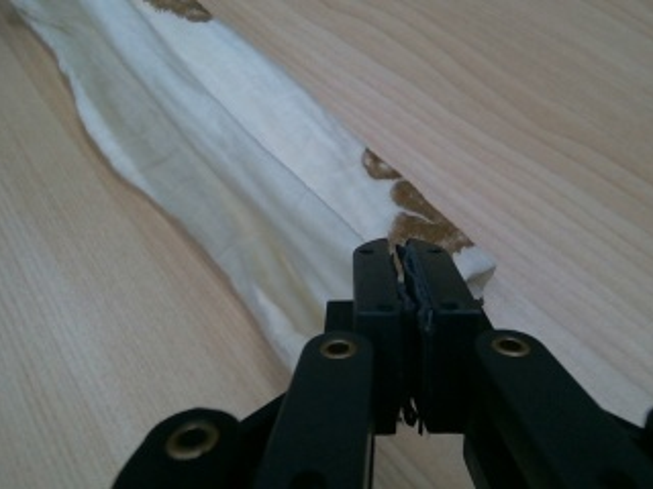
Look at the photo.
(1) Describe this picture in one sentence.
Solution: A black gripper with its jaws together is over the end of a folded white piece with brown decorations, which lies on a pale surface.
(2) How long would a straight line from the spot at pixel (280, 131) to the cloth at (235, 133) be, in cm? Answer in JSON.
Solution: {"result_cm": 1.8}
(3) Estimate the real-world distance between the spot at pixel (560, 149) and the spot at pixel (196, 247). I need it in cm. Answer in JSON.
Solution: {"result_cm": 15.3}
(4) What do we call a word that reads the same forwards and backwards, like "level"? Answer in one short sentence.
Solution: It is called a palindrome.
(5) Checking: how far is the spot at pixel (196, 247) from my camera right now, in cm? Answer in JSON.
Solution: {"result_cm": 16.7}
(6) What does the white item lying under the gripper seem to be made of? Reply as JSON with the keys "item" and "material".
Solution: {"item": "white item under the gripper", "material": "fabric"}
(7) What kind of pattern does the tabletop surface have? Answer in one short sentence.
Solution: It has a light wood-grain pattern of fine streaks.
